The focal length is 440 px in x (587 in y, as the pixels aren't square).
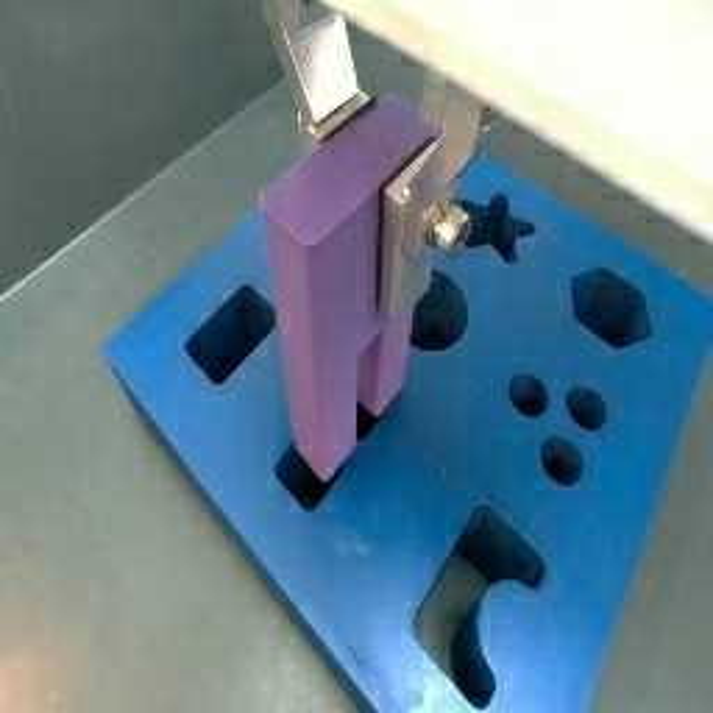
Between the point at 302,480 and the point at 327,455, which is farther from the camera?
the point at 302,480

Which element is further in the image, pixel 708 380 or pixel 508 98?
pixel 708 380

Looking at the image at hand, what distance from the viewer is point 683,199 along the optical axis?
62mm

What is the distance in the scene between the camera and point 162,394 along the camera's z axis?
199mm

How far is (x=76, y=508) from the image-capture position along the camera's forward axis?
0.225 meters

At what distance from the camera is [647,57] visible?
0.200 feet

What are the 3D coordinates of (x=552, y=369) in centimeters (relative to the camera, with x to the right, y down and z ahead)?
(9.8, 0.5, 20.8)

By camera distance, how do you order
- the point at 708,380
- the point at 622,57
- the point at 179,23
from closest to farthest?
the point at 622,57, the point at 708,380, the point at 179,23

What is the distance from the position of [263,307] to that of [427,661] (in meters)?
0.147

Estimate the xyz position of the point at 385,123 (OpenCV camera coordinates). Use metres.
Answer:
(0.011, -0.051, 0.126)

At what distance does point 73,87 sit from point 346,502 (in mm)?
279

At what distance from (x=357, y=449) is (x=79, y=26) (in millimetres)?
278

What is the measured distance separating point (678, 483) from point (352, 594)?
0.193 metres

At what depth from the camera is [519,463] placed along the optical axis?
18.6cm

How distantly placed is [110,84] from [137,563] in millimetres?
247

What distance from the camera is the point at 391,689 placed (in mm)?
148

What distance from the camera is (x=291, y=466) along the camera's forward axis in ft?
0.645

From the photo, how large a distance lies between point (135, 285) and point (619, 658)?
31.9cm

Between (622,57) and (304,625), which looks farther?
(304,625)

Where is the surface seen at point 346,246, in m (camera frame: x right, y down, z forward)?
(0.000, -0.022, 0.118)

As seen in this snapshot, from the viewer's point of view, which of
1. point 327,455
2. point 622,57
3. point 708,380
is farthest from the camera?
point 708,380

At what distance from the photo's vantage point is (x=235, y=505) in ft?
0.578

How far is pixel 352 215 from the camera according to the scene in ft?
0.371
